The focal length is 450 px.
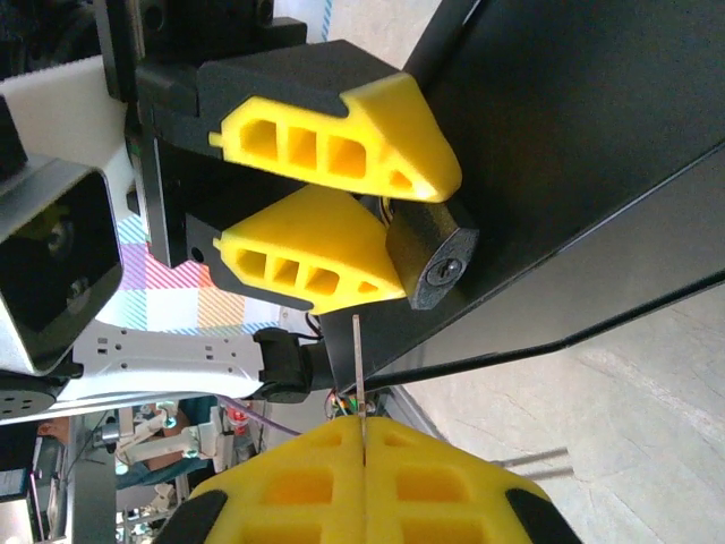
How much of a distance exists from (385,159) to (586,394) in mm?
254

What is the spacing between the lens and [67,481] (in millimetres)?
931

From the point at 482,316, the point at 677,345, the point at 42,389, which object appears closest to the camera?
the point at 482,316

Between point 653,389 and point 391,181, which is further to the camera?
point 653,389

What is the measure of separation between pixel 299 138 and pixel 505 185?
56mm

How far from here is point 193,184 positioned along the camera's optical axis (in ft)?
0.478

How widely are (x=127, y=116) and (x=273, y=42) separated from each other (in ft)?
0.178

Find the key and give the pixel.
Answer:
[358, 368]

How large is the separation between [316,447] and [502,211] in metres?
0.078

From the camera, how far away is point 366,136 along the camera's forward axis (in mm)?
111

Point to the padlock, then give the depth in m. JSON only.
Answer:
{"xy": [437, 263], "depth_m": 0.120}

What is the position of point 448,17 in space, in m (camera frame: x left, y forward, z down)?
(-0.027, 0.129, -0.075)

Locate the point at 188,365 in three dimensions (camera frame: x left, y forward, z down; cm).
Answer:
(17.3, 45.4, 9.4)

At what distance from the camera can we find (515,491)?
63mm

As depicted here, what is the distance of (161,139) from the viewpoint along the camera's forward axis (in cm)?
12.7

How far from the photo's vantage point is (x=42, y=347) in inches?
4.18

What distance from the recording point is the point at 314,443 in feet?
0.258

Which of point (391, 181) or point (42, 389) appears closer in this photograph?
point (391, 181)

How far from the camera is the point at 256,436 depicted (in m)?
1.134
